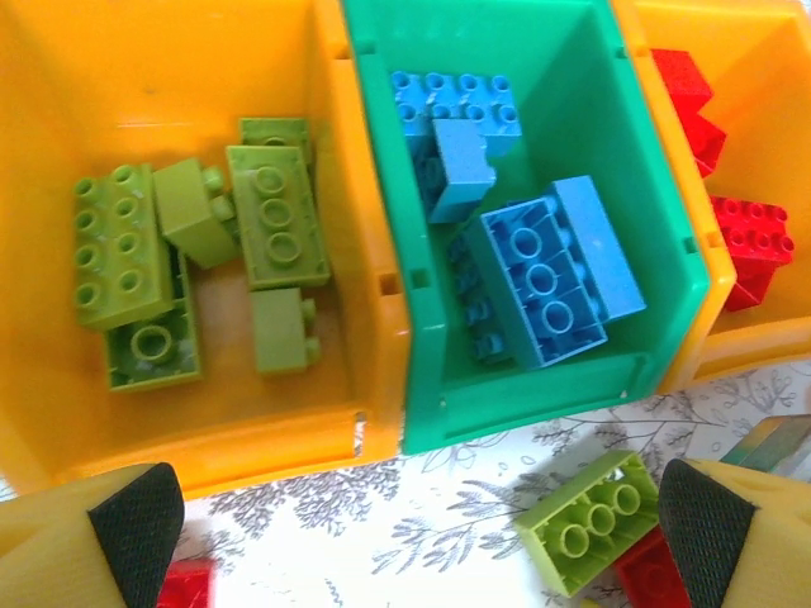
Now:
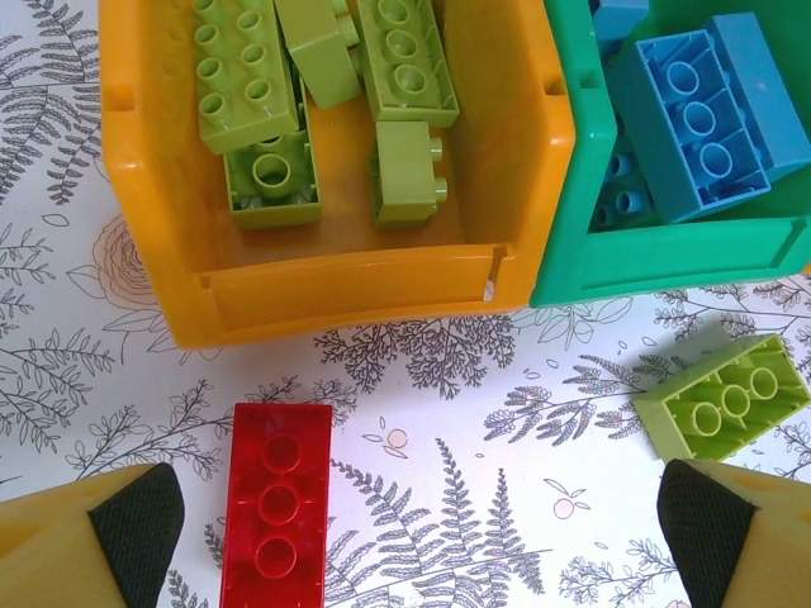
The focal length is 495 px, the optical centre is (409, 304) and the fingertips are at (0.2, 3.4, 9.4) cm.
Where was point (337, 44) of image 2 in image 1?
[210, 224]
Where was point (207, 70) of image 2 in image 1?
[82, 258]
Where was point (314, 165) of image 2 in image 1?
[194, 333]
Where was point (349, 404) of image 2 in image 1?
[237, 553]
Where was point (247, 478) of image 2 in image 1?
out of view
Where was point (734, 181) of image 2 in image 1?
[580, 328]
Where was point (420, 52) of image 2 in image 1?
[294, 217]
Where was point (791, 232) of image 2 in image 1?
[635, 366]
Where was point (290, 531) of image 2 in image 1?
out of view
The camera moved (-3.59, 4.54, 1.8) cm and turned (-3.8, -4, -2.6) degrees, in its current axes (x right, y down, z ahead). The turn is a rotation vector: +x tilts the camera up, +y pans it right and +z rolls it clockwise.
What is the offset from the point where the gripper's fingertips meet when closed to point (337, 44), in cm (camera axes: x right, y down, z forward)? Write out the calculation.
Same point in image 1: (210, 224)
Lens distortion: small
Corrected for the turn = (210, 224) rotated by (3.8, 4, 2.6) degrees = (251, 184)
Disparity in y = 184 - 44 = 140 px
Pixels from centre = 184 - 304 = -120 px
Depth = (focal length * move down - pixels from centre * move ahead) / disparity = (495 * 4.54 - (-120) * 1.8) / 140 = (2247.3 - (-216)) / 140 = 2463.3 / 140 = 17.6 cm
Right of the camera = (x - centre x) * depth / focal length = (337 - 409) * 17.6 / 495 = -2.6 cm
Down from the camera = (y - centre y) * depth / focal length = (44 - 304) * 17.6 / 495 = -9.2 cm
Offset = (right, down, depth) - fingertips = (-2.6, -9.2, 17.6) - (0.2, 3.4, 9.4) = (-2.8, -12.6, 8.2) cm
Between the fingers? no
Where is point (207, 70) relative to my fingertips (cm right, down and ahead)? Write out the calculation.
Same point in image 1: (82, 258)
Lens distortion: small
Corrected for the turn = (82, 258) rotated by (3.8, 4, 2.6) degrees = (130, 214)
Disparity in y = 214 - 70 = 144 px
Pixels from centre = 214 - 304 = -90 px
Depth = (focal length * move down - pixels from centre * move ahead) / disparity = (495 * 4.54 - (-90) * 1.8) / 144 = (2247.3 - (-162)) / 144 = 2409.3 / 144 = 16.7 cm
Right of the camera = (x - centre x) * depth / focal length = (207 - 409) * 16.7 / 495 = -6.8 cm
Down from the camera = (y - centre y) * depth / focal length = (70 - 304) * 16.7 / 495 = -7.9 cm
Offset = (right, down, depth) - fingertips = (-6.8, -7.9, 16.7) - (0.2, 3.4, 9.4) = (-7.0, -11.3, 7.3) cm
Between the fingers? no
